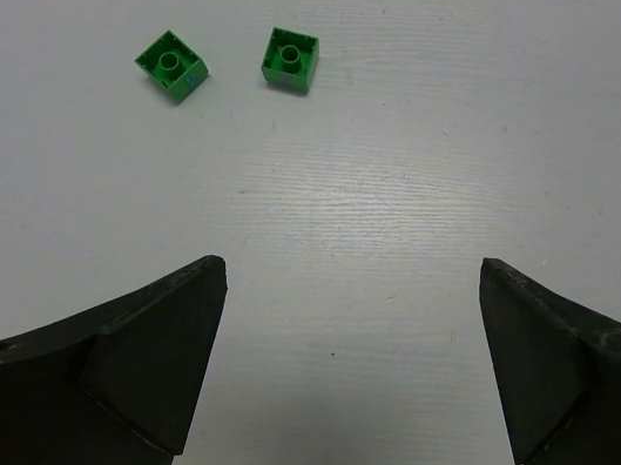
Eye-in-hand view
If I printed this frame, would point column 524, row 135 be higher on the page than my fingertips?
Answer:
yes
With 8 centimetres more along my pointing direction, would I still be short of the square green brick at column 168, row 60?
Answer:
yes
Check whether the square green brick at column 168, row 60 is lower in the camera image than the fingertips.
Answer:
no
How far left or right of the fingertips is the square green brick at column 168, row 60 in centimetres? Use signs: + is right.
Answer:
-13.1
